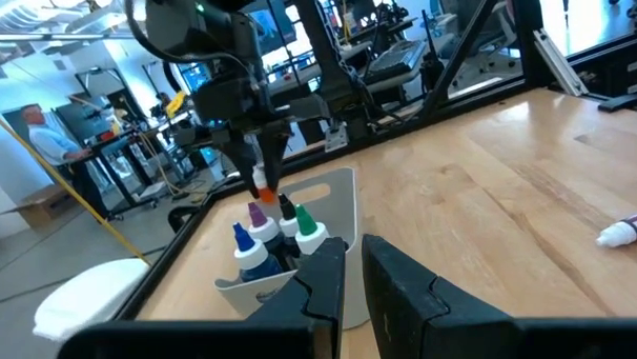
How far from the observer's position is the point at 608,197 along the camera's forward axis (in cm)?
32.9

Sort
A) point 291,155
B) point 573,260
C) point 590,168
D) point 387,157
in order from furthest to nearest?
point 291,155 → point 387,157 → point 590,168 → point 573,260

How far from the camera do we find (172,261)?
58.2cm

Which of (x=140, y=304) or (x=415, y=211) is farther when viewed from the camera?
(x=140, y=304)

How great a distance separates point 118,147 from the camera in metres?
3.895

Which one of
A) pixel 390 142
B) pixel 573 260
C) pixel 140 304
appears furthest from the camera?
pixel 390 142

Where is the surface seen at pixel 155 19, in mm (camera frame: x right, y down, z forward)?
(-150, -147, 312)

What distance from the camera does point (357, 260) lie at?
10.96 inches

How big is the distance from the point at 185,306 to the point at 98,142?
4.134m

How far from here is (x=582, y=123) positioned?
0.475 metres

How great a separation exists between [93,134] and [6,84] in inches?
52.58

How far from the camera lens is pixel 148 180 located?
4.433 m

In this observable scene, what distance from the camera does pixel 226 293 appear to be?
285 mm

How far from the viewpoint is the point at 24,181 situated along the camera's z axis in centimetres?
502.0

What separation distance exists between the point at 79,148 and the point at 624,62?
174.71 inches

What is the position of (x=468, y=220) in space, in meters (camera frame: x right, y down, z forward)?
(0.168, 0.046, 0.380)

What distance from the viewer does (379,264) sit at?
0.276 feet

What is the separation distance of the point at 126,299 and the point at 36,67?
529.3 cm

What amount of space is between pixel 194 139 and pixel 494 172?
0.382m

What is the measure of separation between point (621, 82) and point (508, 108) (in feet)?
0.839

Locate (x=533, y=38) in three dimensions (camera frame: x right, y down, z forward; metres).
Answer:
(0.403, -0.264, 0.637)

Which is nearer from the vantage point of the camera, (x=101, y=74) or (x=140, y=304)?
(x=140, y=304)

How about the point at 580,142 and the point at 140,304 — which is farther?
the point at 140,304
